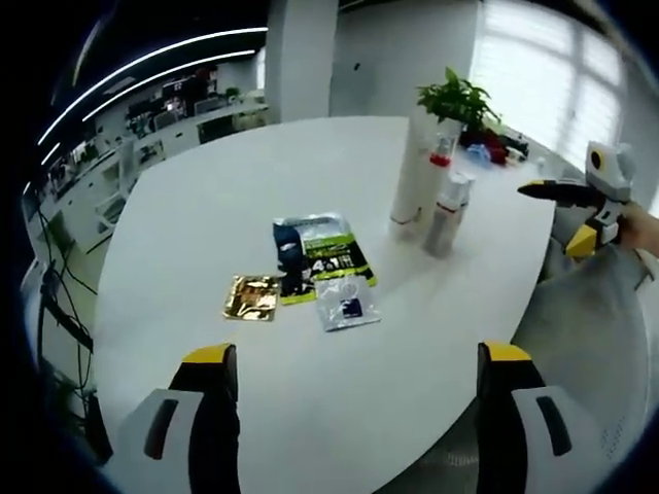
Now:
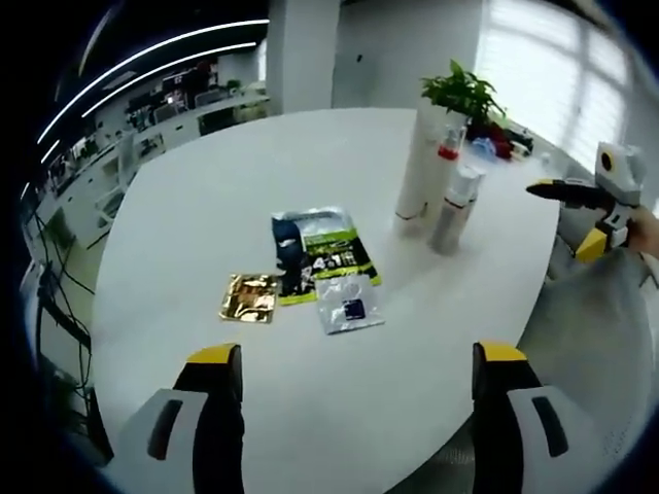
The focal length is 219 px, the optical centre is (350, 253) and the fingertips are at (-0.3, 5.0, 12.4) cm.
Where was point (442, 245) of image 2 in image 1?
[435, 248]
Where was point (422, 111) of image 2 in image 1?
[414, 121]
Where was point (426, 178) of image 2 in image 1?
[419, 184]
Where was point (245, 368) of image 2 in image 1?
[239, 368]
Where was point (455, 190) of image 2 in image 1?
[447, 195]
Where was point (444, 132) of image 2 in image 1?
[435, 140]
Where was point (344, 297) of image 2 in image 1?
[342, 297]
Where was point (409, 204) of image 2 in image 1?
[403, 209]
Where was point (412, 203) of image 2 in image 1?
[406, 208]
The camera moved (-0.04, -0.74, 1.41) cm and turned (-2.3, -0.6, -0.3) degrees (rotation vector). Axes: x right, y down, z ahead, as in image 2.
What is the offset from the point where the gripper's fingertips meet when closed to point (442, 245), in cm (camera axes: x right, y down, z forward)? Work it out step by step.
Match in image 1: (435, 248)
Lens distortion: small
Without the rotation = (435, 248) rotated by (2.3, 0.6, 0.3) degrees = (438, 240)
Disparity in y = 240 - 245 = -5 px, too small to triangulate
Depth ≈ 28.7 cm
Right of the camera ≈ 12.9 cm
Down from the camera ≈ -1.2 cm
Offset = (right, down, depth) - fingertips = (12.9, -1.2, 28.7) - (-0.3, 5.0, 12.4) = (13.2, -6.2, 16.3) cm
Between the fingers? no
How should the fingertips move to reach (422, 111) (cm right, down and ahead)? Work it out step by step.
Match in image 1: (414, 121)
Lens distortion: too large to triangulate
Depth ≈ 18.2 cm
Right of the camera ≈ 7.5 cm
Down from the camera ≈ -14.7 cm
Offset = (right, down, depth) - fingertips = (7.5, -14.7, 18.2) - (-0.3, 5.0, 12.4) = (7.8, -19.7, 5.8) cm
Between the fingers? no
